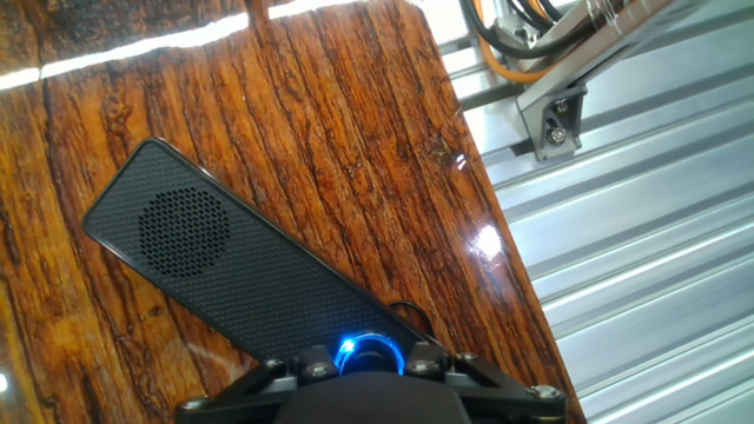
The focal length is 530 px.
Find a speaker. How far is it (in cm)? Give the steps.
Pixel: (186, 234)
Opposite edges: (113, 178), (339, 347)
Size in pixels = √((339 − 113)² + (347 − 178)²) = 282 px
Physical size ≈ 13.7 cm
Depth = focal length × physical size ÷ size in pixels = 530 × 13.7 ÷ 282 = 25.7 cm
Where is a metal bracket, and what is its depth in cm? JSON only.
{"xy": [550, 116], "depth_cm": 34.6}
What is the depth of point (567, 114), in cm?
34.3
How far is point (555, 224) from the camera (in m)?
0.355
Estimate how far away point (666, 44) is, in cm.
38.2
